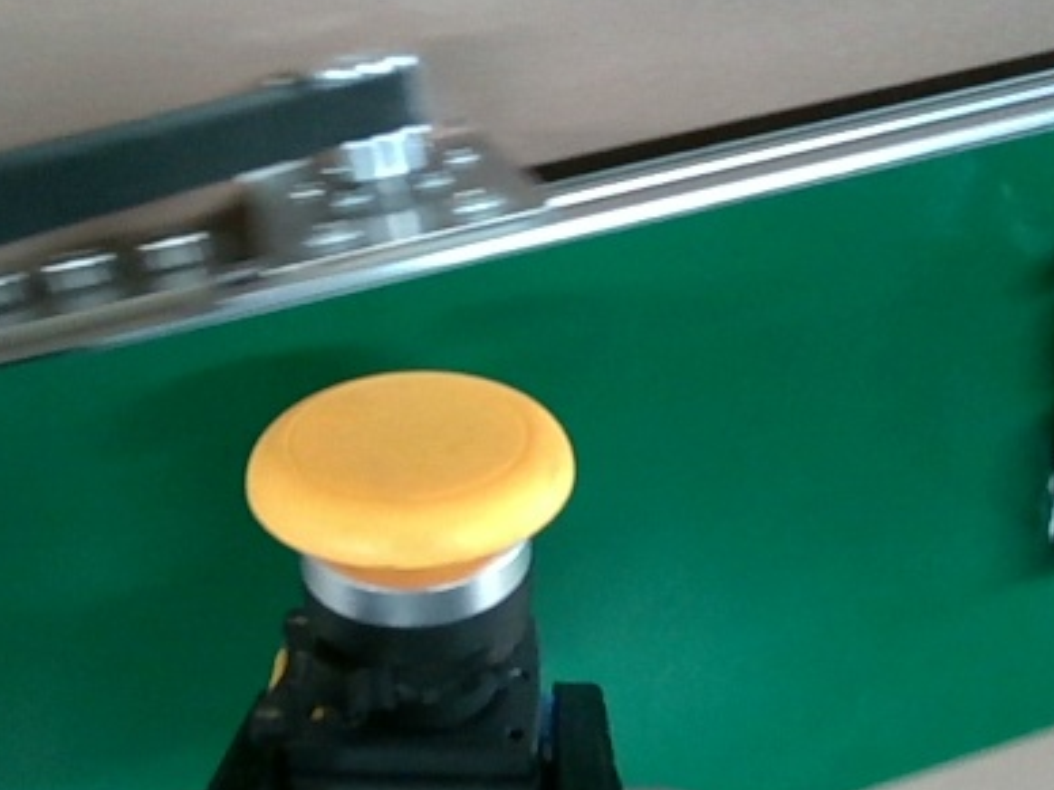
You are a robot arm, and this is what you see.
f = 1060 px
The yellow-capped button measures 4.0 cm across.
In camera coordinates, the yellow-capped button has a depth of 12.6 cm.
